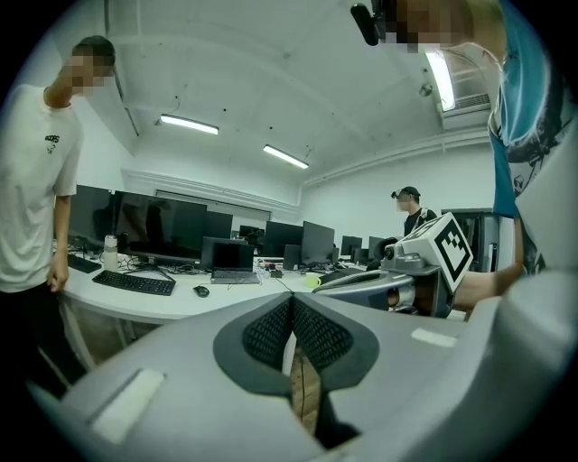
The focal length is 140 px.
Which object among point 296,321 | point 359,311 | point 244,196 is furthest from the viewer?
point 244,196

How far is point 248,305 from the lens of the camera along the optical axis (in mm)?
78

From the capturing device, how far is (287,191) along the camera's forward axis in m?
4.185

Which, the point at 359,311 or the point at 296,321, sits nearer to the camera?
the point at 359,311

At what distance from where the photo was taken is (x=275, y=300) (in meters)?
0.094

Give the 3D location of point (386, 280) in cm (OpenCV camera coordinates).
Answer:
(9.9, 5.4, 12.1)

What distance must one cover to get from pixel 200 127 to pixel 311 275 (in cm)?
294.3

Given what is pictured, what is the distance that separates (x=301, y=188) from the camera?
4419 mm

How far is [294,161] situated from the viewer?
2.925 m

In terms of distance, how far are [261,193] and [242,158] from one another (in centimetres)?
112.4

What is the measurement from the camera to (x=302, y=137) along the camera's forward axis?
9.126ft

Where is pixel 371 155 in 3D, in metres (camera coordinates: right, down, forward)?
(1.818, -1.648, 2.599)

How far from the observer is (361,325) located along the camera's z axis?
0.053 metres

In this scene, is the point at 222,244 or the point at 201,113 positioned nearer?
the point at 222,244

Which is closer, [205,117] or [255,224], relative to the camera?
[205,117]

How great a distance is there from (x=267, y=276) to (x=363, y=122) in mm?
3081

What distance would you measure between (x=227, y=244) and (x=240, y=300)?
495 millimetres

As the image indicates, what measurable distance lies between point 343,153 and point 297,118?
1.469 meters

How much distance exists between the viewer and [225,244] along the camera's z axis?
0.954m

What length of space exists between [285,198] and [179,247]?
3.694m

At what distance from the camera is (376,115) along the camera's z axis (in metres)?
1.830

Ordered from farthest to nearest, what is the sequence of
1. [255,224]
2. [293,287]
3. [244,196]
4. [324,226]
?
[255,224] → [244,196] → [324,226] → [293,287]

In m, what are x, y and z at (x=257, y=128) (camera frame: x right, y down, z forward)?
(-0.736, -2.238, 2.603)
